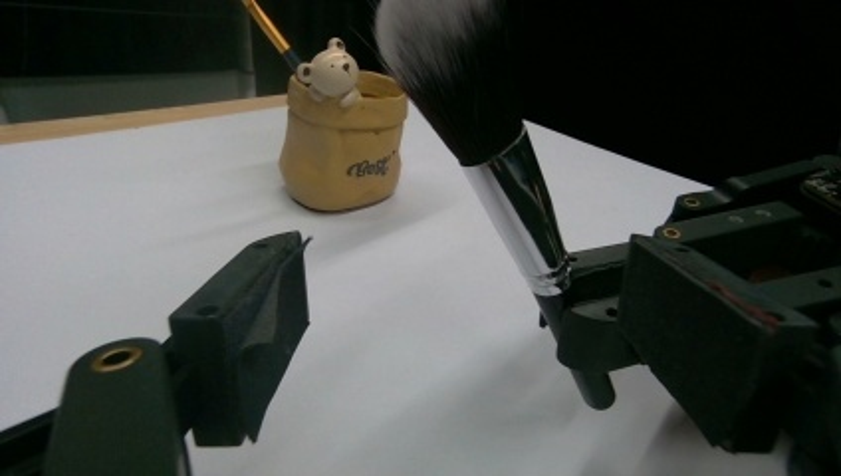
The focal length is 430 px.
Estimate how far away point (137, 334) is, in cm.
18.6
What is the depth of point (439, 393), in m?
0.18
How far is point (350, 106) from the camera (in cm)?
25.2
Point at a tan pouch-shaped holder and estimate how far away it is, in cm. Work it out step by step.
Position in the image: (340, 153)
Endpoints: (286, 133), (400, 148)
Size in the image = sqrt((400 - 286)^2 + (148 - 133)^2) = 115 px
Real size: about 7.4 cm
Distance from the camera = focal length * real size / size in the image = 430 * 7.4 / 115 = 27.7 cm
